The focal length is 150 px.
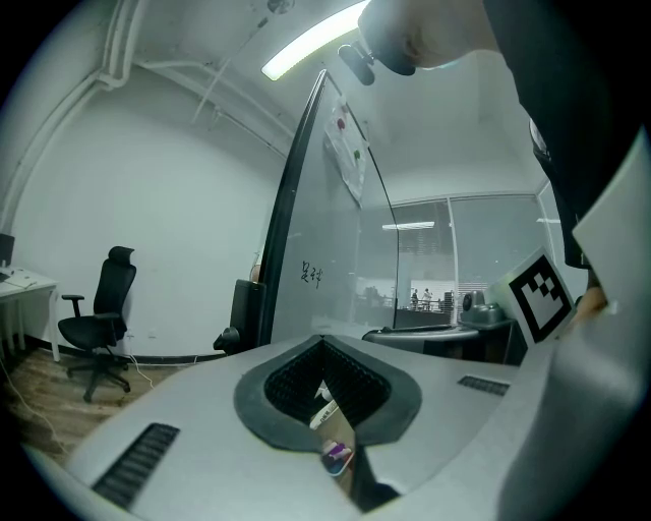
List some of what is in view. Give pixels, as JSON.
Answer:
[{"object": "labelled marker", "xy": [323, 414]}, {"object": "purple cap", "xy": [337, 449]}]

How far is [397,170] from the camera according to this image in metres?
1.951

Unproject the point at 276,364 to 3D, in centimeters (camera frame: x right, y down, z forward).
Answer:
(-2.4, 5.3, 6.8)

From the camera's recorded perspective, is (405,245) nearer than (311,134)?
No

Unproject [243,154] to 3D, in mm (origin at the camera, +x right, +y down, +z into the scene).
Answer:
(-1095, -1485, 1730)

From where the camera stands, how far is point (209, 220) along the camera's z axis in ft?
4.688

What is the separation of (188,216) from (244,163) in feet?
3.477

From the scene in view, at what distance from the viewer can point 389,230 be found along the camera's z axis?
2.646ft

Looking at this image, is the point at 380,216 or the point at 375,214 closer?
the point at 375,214

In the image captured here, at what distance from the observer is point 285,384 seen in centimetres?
6.6

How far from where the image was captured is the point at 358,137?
0.400 meters

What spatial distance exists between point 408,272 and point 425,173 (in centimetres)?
140.4

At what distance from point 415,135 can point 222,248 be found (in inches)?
124.79

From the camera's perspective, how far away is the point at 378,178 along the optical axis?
626 millimetres

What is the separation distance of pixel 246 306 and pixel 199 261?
1737 millimetres

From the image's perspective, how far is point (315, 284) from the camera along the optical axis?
0.730ft

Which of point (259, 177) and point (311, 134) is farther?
point (259, 177)

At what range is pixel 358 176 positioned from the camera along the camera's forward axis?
37.5cm
